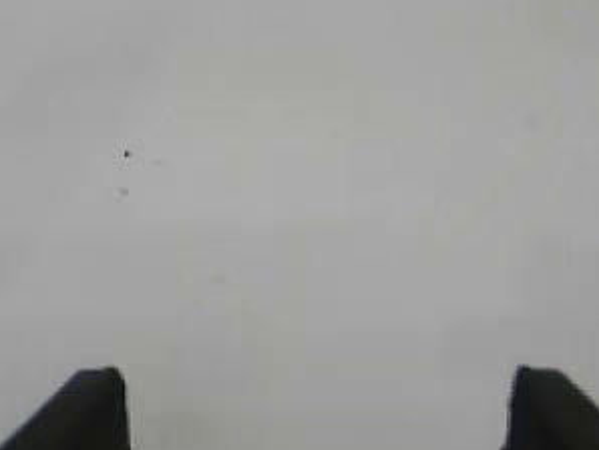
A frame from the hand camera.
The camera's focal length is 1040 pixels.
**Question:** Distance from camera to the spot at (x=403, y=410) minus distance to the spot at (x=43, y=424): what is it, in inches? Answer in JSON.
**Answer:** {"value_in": 10.2}

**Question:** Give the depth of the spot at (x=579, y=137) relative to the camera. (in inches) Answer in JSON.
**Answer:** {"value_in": 16.8}

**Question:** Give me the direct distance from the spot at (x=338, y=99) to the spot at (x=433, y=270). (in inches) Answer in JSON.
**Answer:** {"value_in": 3.7}

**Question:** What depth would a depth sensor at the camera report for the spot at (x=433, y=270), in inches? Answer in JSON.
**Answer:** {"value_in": 15.5}

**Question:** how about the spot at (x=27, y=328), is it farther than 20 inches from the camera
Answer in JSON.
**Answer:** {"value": false}

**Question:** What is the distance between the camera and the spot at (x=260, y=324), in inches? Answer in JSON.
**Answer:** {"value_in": 15.1}

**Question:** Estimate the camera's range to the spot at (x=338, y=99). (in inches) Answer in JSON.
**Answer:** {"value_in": 17.5}

